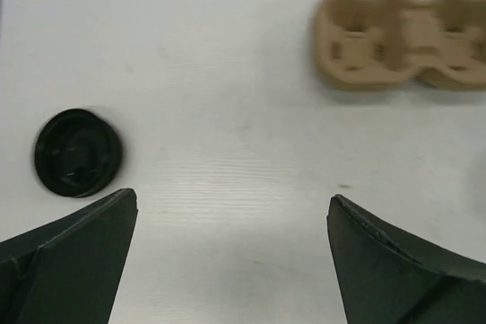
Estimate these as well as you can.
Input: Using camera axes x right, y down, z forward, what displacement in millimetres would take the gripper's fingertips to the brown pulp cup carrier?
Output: [248, -147, 232]
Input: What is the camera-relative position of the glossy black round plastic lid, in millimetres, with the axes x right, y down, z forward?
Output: [-179, -12, 383]
